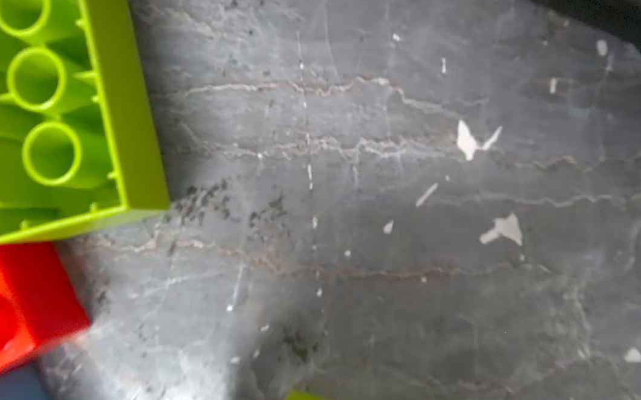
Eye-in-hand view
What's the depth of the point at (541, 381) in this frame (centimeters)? 10.0 cm
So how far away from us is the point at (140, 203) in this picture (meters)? 0.099 m
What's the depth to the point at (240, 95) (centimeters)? 11.5 cm
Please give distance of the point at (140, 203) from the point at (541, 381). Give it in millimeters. 109 mm
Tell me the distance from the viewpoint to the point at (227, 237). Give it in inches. 4.5 in
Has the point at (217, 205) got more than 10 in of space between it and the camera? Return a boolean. False
